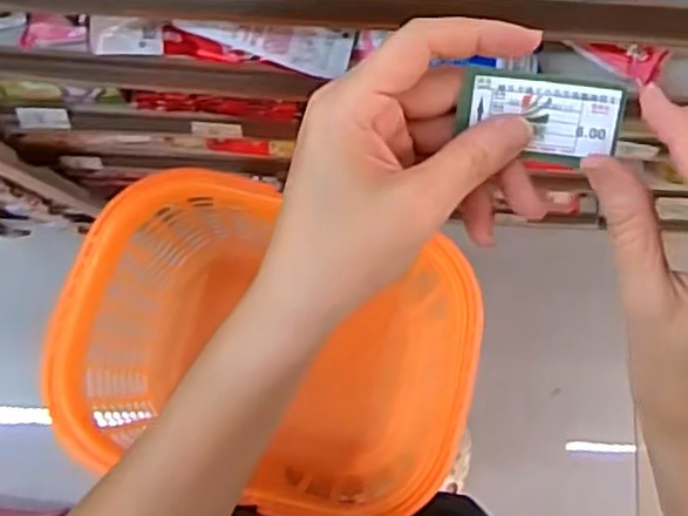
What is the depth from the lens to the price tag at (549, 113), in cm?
31.8
